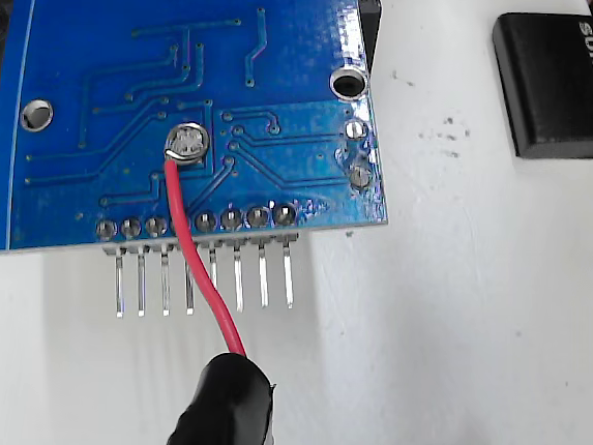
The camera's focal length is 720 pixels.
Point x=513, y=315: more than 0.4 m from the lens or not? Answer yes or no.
no

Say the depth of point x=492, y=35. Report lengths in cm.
roughly 24.5 cm

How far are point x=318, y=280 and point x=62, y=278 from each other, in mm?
roughly 81 mm

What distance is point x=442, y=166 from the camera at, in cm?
roughly 22.8 cm

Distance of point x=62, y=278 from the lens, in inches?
roughly 8.5 in

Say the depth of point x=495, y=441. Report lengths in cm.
roughly 19.9 cm

